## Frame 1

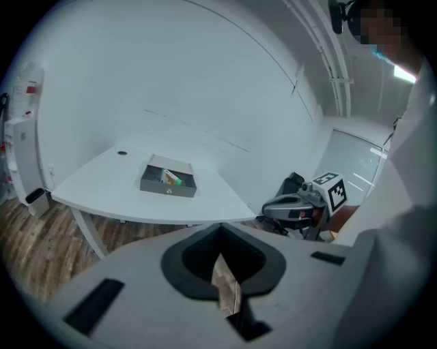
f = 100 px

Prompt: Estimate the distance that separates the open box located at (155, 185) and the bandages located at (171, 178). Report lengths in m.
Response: About 0.074 metres

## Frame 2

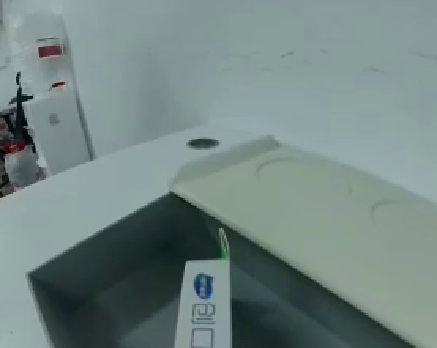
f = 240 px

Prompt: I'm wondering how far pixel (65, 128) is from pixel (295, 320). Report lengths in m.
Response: About 1.470 metres

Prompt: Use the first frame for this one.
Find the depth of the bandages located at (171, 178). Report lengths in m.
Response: About 0.405 metres

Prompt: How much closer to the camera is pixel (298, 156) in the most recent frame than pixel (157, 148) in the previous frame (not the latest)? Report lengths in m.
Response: 0.456 metres

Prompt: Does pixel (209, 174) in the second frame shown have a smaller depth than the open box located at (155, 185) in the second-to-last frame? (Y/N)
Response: Y

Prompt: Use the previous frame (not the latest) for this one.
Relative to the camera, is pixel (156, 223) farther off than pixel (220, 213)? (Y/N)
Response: N

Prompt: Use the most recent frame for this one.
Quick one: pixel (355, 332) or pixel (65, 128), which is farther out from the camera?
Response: Pixel (65, 128)

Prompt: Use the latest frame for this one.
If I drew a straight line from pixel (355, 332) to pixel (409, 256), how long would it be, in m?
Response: About 0.056 metres

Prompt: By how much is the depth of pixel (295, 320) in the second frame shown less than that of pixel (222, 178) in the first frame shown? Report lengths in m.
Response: 0.691 metres

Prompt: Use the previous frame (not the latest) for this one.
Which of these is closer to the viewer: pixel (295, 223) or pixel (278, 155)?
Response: Pixel (295, 223)

